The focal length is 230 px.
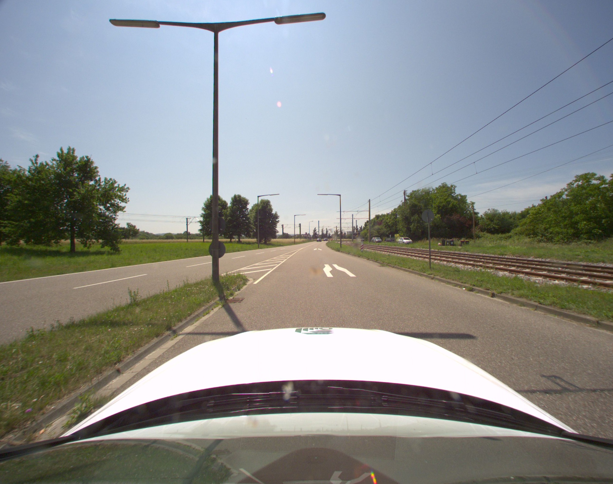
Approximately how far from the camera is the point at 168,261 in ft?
53.5

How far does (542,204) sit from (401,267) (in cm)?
3322

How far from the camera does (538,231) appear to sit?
118 feet

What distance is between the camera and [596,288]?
5.49 meters

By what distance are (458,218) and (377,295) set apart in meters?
46.0

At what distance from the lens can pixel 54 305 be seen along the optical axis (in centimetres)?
573

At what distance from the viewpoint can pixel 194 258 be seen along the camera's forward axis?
19129 mm

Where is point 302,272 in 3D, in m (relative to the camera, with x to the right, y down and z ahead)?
(-0.39, 1.54, 11.33)

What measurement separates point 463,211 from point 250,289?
5968 cm

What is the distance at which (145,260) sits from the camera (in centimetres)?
1638

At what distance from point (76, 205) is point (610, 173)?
5261 centimetres

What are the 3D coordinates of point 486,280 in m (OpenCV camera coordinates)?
(5.47, 1.22, 7.16)

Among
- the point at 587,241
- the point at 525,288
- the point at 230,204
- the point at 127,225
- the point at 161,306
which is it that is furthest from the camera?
the point at 127,225

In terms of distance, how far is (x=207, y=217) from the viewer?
5140cm

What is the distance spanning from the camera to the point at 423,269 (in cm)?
1017

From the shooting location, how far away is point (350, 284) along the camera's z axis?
8071mm

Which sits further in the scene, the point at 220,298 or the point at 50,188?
the point at 50,188

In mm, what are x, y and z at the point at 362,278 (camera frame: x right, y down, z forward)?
(2081, 1487, 9202)

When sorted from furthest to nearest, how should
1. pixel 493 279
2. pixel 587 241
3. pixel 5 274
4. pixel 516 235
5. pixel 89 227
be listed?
pixel 516 235
pixel 587 241
pixel 89 227
pixel 5 274
pixel 493 279

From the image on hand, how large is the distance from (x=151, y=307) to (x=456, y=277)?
29.6 feet

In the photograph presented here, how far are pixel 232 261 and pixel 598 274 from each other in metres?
17.5

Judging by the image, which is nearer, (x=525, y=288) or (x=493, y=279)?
(x=525, y=288)
